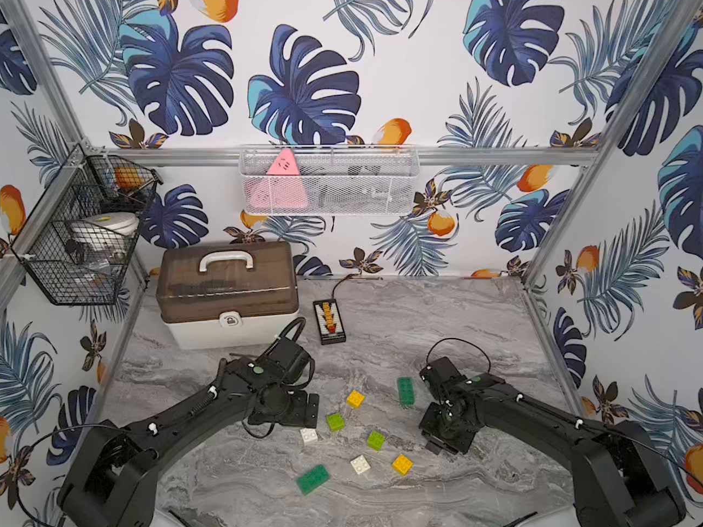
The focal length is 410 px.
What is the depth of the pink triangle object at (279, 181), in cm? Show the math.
Actual size ≈ 12.7 cm
Edge pixels: (279, 152), (279, 210)
Size in pixels = 210 - 152 = 58 px
Distance from the camera = focal length · actual size / size in pixels = 410 · 12.7 / 58 = 89.8 cm
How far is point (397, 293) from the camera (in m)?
1.19
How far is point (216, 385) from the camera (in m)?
0.58
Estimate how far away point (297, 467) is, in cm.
87.8
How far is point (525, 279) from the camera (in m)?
1.25
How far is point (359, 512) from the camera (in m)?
0.82
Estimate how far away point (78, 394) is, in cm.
96.0
